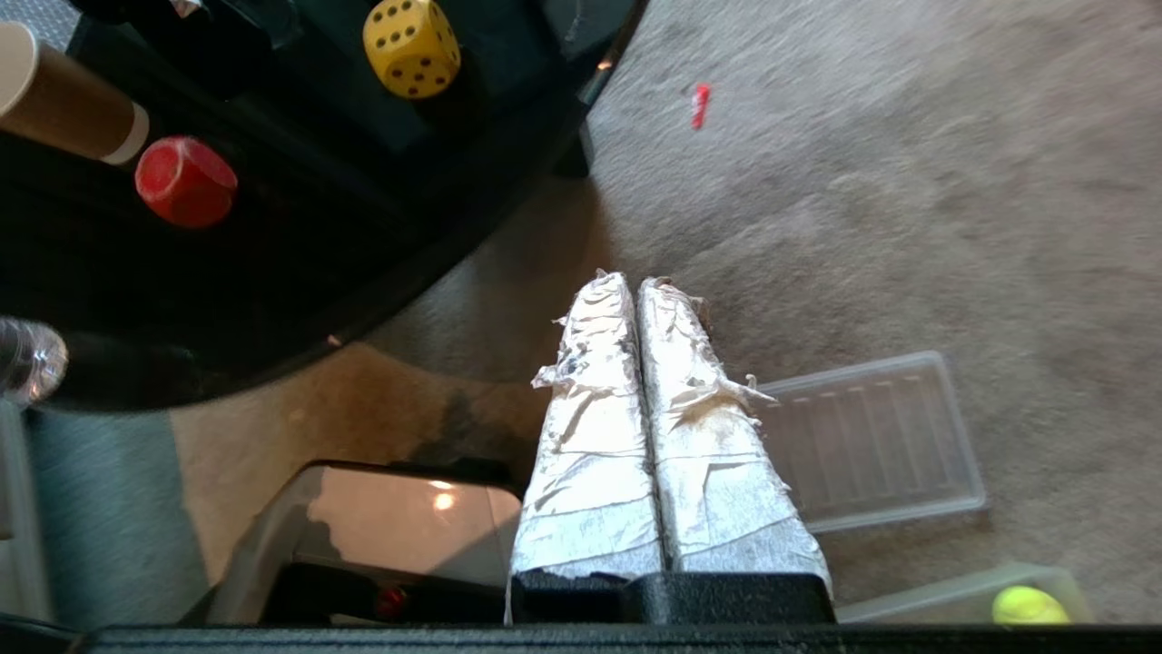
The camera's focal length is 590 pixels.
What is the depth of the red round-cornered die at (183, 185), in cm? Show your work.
Physical size ≈ 6.4 cm
Edges: (161, 217), (211, 148)
Apparent size = √((211 − 161)² + (217 − 148)²) = 85 px
Depth = focal length × physical size ÷ apparent size = 590 × 6.4 ÷ 85 = 44.4 cm
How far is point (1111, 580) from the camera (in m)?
0.62
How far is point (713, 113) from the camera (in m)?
0.83
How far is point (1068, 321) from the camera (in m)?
0.67
